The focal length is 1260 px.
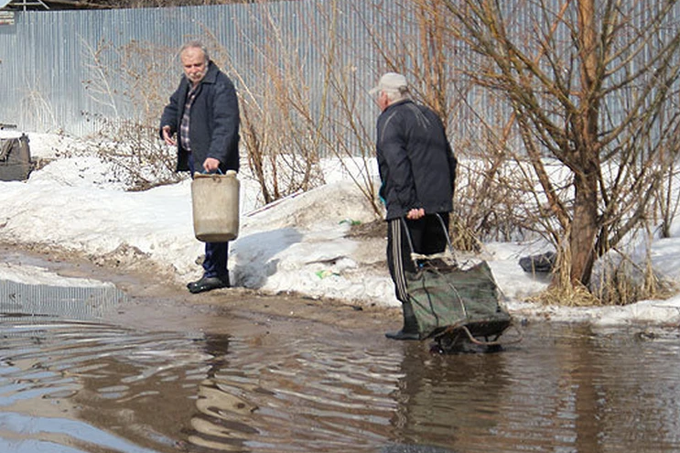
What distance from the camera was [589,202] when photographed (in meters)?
9.24

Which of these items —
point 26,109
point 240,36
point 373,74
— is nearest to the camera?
point 373,74

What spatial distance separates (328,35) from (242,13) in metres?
3.02

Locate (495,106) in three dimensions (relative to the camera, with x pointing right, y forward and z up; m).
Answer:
(1.30, 10.57, 1.00)

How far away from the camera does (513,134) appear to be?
10892mm

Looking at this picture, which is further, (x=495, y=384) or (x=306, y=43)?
(x=306, y=43)

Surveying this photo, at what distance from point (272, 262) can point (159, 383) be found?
4.09 metres

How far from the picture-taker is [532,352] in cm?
801

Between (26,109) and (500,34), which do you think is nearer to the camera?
(500,34)

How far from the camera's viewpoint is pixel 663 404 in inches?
257

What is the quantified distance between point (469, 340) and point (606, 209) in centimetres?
193

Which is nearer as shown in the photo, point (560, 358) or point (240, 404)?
point (240, 404)

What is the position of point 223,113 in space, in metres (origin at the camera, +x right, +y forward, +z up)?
(-0.94, 10.20, 0.91)

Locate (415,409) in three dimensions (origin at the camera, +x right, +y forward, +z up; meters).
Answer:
(0.39, 6.45, -0.93)

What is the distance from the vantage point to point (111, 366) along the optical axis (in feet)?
24.4

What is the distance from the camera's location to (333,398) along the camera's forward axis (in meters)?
6.64

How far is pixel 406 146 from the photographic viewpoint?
836cm

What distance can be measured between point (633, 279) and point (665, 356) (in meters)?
1.67

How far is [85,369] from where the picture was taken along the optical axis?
24.1 feet

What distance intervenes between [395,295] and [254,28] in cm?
1233

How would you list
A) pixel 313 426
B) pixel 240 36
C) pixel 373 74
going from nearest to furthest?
1. pixel 313 426
2. pixel 373 74
3. pixel 240 36

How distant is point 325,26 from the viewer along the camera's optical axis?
18.9m

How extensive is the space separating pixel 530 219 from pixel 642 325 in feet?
5.32
